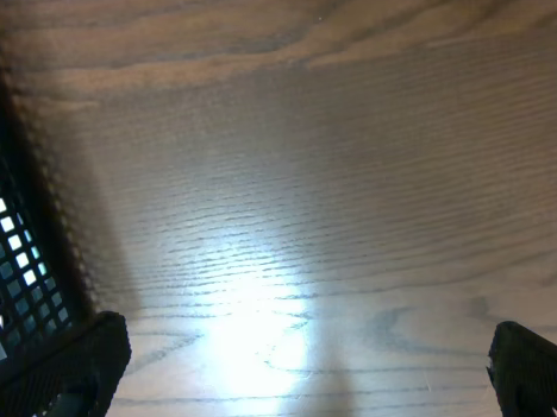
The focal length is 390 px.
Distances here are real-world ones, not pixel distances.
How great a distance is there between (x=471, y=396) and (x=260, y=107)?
0.917ft

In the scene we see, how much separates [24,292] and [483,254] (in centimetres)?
30.6

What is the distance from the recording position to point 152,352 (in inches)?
12.38

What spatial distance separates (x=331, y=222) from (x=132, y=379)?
0.210 meters

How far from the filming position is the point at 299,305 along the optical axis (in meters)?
0.292

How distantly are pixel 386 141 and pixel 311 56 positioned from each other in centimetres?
7.4

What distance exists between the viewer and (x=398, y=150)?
0.254 metres

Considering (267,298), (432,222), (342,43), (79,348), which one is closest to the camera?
(79,348)

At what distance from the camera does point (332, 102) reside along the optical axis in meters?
0.250

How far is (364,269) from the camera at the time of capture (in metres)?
0.279

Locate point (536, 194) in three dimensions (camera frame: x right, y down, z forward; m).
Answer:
(0.178, -0.010, 0.253)

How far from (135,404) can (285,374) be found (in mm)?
130

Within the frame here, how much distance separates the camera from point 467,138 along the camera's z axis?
247mm

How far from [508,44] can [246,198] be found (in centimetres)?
19.7

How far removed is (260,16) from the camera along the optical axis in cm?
24.1

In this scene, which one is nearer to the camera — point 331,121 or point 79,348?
point 79,348

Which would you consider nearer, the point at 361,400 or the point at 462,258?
the point at 462,258

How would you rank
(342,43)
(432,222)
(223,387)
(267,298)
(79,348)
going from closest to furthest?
(79,348) < (342,43) < (432,222) < (267,298) < (223,387)

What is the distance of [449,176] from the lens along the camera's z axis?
255 mm

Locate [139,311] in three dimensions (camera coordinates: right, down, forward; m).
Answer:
(-0.106, 0.080, 0.305)

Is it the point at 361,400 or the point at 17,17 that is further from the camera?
the point at 361,400

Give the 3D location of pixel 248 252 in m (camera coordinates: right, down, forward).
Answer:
(-0.021, 0.032, 0.284)

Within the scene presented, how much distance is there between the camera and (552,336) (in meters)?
0.280
